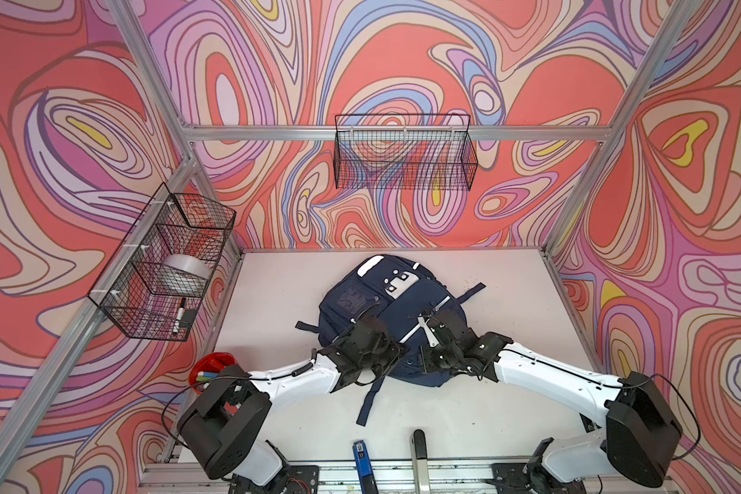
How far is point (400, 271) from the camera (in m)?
1.06
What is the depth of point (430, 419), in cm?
84.5
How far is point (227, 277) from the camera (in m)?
1.21
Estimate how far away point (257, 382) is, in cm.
47.7
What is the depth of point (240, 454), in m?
0.46
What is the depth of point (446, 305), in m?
0.94
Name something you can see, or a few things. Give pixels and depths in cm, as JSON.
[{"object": "blue stapler", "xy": [362, 461], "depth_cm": 74.0}, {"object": "black beige stapler", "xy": [418, 438], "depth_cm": 76.2}]
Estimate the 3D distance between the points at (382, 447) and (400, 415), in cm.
9.0
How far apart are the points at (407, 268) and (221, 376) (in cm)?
70.5
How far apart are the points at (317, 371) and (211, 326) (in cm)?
66.7
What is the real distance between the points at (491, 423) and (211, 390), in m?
0.68
